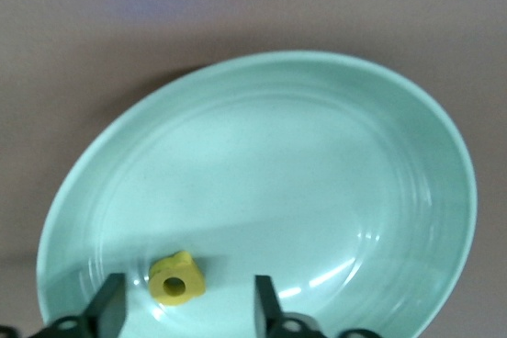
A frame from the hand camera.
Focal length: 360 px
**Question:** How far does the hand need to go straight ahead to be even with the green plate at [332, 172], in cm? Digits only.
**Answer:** 0.6

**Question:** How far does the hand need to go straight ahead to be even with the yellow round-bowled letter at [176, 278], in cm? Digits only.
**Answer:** 1.0

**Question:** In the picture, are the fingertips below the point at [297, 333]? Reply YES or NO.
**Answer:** NO

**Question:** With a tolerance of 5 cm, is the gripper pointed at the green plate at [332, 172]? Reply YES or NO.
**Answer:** NO

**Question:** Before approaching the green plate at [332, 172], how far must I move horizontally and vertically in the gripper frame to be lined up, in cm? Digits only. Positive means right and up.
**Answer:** (+6.5, +5.6)

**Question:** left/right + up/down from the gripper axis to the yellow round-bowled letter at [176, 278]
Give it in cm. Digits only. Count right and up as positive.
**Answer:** (-0.8, +0.3)

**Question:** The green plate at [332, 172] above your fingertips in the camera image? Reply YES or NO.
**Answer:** YES

